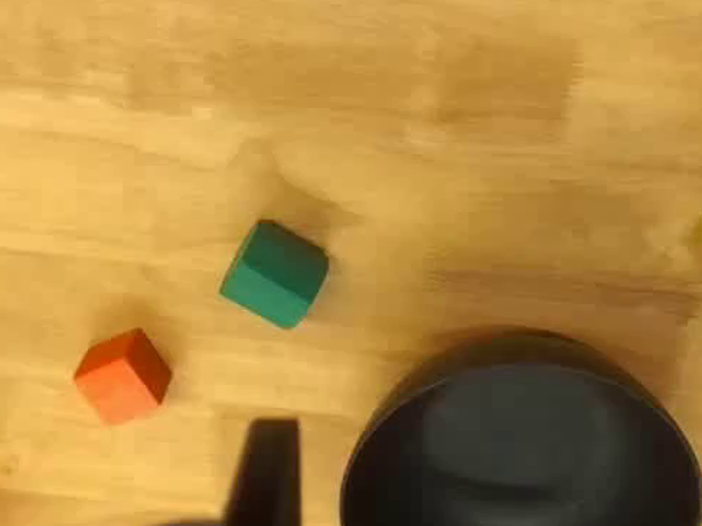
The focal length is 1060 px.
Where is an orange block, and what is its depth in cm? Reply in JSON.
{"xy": [123, 375], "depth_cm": 51.7}
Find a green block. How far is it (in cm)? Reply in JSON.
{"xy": [277, 271], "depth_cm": 47.7}
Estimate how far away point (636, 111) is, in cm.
46.6
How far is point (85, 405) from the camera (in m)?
0.564
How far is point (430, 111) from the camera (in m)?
0.470
